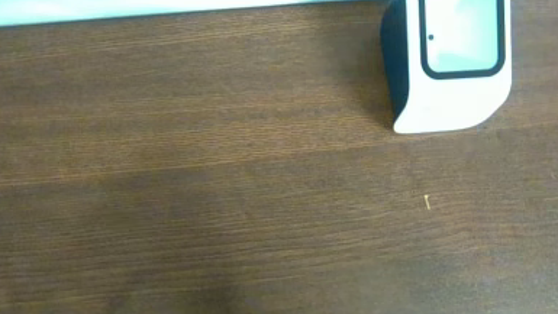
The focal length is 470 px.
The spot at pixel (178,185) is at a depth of 0.399 m.
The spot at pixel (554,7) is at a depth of 0.520 m.
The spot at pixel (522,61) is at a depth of 0.494 m.
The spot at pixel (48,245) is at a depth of 0.367 m.
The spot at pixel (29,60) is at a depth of 0.412 m.
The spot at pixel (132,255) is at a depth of 0.375 m.
